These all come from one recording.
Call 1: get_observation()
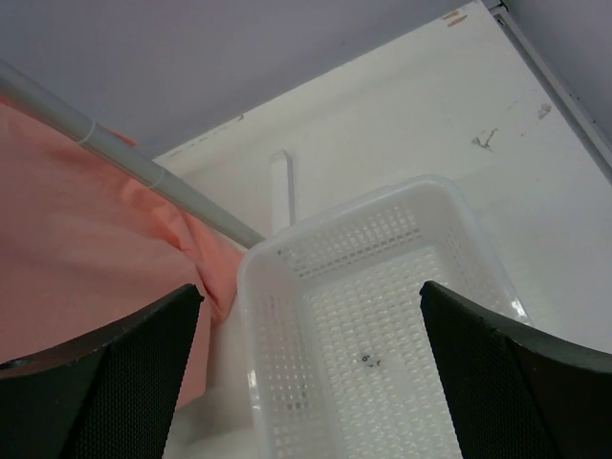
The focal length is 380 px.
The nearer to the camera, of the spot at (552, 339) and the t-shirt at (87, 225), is the spot at (552, 339).
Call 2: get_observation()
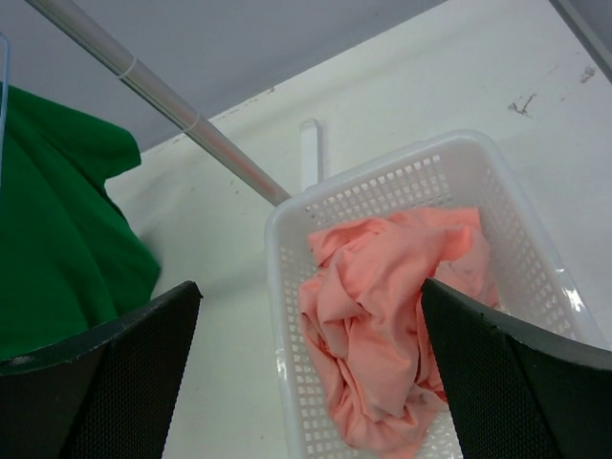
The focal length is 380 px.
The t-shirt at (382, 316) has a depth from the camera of 32.7cm.
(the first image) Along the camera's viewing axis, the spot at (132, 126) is 73.7cm out.
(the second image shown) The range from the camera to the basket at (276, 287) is 40.9cm.
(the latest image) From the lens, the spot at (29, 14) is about 57.5cm away.
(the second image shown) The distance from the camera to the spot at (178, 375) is 12.8cm.
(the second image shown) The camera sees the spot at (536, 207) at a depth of 42.5cm.
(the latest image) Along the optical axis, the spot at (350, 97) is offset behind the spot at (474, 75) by 8.6cm.
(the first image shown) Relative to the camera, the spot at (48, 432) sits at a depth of 6.4cm.
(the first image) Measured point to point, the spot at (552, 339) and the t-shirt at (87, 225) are 47.7cm apart.
